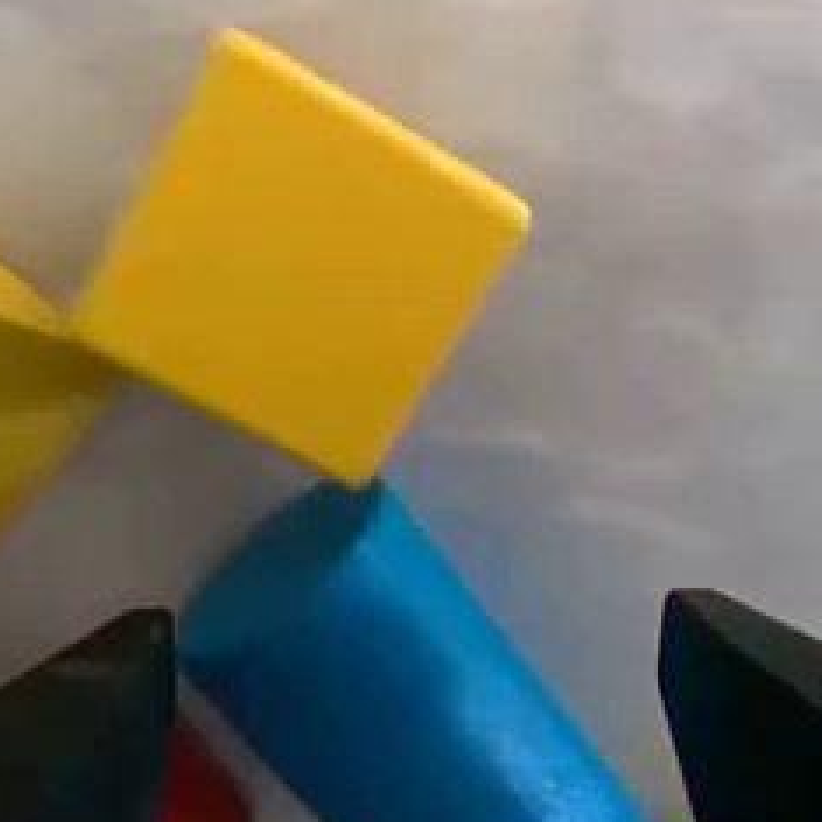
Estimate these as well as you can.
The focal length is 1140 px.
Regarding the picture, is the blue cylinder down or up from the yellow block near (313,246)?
down
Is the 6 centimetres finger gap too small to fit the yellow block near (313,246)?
no
